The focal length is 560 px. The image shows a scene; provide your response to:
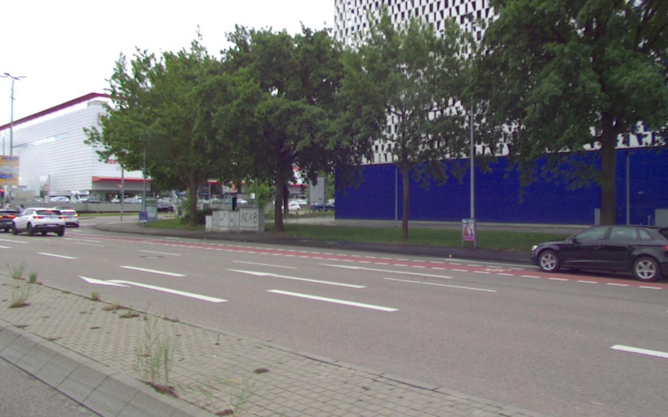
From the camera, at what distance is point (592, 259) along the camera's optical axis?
48.4 feet

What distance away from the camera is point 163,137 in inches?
1628

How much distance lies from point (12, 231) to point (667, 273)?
113ft

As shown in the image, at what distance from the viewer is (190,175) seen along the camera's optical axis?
45.3 meters

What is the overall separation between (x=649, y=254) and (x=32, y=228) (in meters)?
30.9

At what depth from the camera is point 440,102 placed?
30.5 metres

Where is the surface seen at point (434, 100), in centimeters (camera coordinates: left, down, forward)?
(-462, -483, 2549)

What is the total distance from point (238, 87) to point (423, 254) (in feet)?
57.2

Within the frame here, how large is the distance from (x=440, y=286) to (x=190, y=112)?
29290mm

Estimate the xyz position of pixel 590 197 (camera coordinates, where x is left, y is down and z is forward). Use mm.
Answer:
(-16405, -671, 35272)

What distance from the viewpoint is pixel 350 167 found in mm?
34404

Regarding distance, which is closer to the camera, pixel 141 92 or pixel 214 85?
pixel 214 85

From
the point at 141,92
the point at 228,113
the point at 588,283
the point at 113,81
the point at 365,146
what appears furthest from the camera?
the point at 141,92

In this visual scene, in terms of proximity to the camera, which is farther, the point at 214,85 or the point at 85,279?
the point at 214,85

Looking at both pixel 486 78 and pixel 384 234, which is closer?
pixel 486 78

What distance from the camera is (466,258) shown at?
70.0 feet

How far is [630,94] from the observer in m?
17.6

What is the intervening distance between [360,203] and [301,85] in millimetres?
19379

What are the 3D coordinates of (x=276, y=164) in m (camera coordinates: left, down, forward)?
(3.50, -2.66, 34.69)

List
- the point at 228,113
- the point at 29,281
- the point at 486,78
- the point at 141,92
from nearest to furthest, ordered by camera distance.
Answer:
the point at 29,281, the point at 486,78, the point at 228,113, the point at 141,92

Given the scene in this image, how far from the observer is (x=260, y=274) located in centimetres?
1375

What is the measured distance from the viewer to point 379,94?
25802 millimetres

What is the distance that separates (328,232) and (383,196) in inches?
508
